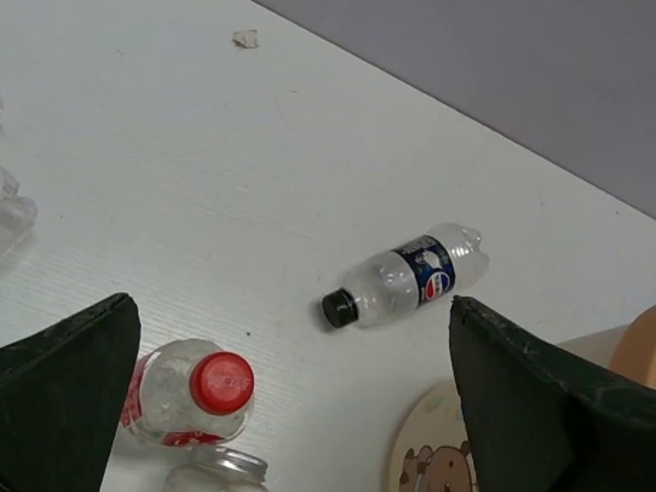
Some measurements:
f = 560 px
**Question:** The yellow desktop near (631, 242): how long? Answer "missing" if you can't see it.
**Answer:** missing

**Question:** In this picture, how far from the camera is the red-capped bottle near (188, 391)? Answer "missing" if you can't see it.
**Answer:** about 11.0 inches

